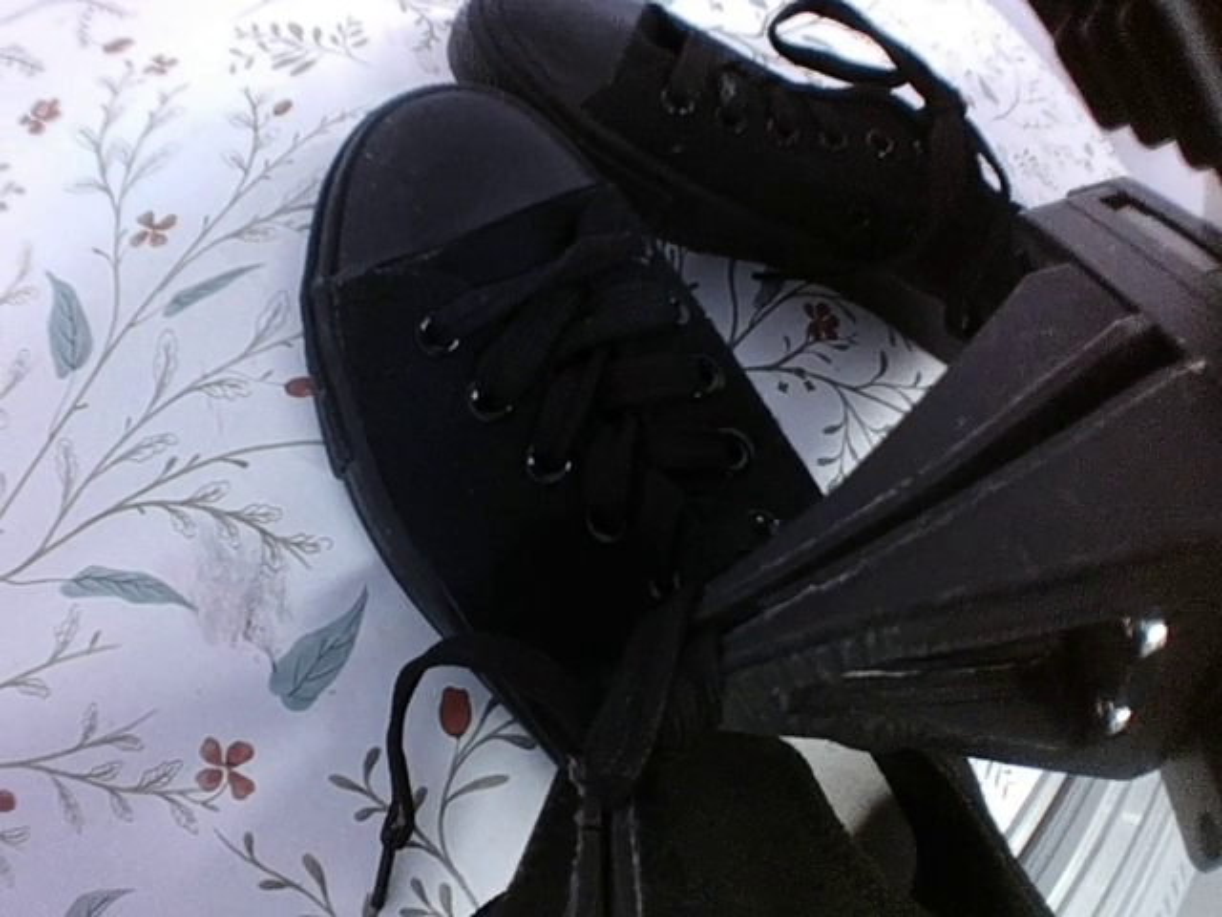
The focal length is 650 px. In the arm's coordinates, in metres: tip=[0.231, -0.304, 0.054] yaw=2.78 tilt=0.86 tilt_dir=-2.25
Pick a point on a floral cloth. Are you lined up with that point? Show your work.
Floral cloth: at (210, 631)
Where the gripper would land if lowered vertically: (534, 749)
Offset right in the image ≈ -0.074 m
Offset up in the image ≈ 0.021 m
Image right, in the arm's axes = (cos(yaw), sin(yaw)) = (cos(2.78), sin(2.78)) = (-0.935, 0.354)
Image up, in the arm's axes = (-sin(yaw), cos(yaw)) = (-0.354, -0.935)
Move = offset right × image right + offset up × image up = -0.074 × (-0.935, 0.354) + 0.021 × (-0.354, -0.935) = (0.062, -0.046) m
Target = tip + move = (0.231, -0.304) + (0.062, -0.046) = (0.293, -0.350) m
Distance to move = √(0.062² + (-0.046)²) = 0.077 m
Lined up (within 0.02 m)? 0.077 ≥ 0.02, so no
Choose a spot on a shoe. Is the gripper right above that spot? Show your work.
Shoe: at (825, 186)
Where the gripper would land if lowered vertically: (534, 749)
Offset right in the image ≈ 0.069 m
Offset up in the image ≈ 0.147 m
Image right, in the arm's axes = (cos(yaw), sin(yaw)) = (cos(2.78), sin(2.78)) = (-0.935, 0.354)
Image up, in the arm's axes = (-sin(yaw), cos(yaw)) = (-0.354, -0.935)
Move = offset right × image right + offset up × image up = 0.069 × (-0.935, 0.354) + 0.147 × (-0.354, -0.935) = (-0.117, -0.113) m
Target = tip + move = (0.231, -0.304) + (-0.117, -0.113) = (0.114, -0.417) m
Distance to move = √((-0.117)² + (-0.113)²) = 0.163 m
Lined up (within 0.02 m)? 0.163 ≥ 0.02, so no
